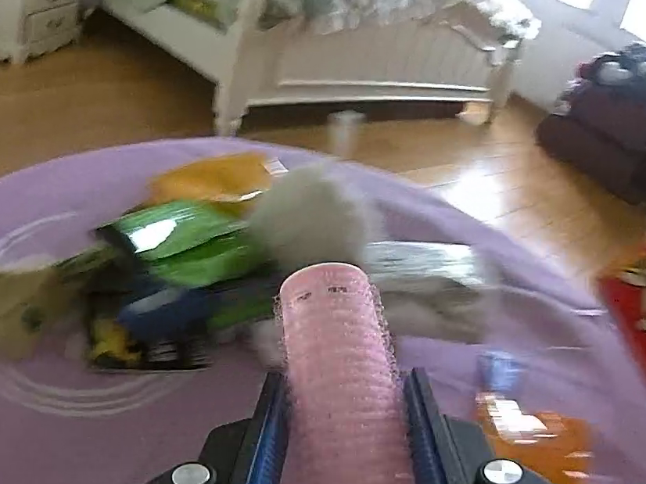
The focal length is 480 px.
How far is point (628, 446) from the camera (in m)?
0.266
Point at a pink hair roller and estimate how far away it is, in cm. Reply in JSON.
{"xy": [346, 387], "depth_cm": 10.9}
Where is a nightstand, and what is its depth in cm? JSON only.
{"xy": [25, 0], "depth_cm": 169.2}
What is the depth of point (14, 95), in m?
1.620
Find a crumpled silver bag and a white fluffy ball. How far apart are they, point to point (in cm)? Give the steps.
Crumpled silver bag: pixel (428, 285), depth ≈ 24.4 cm
White fluffy ball: pixel (310, 215), depth ≈ 25.2 cm
Difference in the image plane ≈ 7.1 cm
Depth difference = 25.2 − 24.4 = 0.8 cm
Total distance = √(difference in the image plane² + depth difference²) = √(7.1² + 0.8²) = 7.1 cm
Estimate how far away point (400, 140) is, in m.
2.150
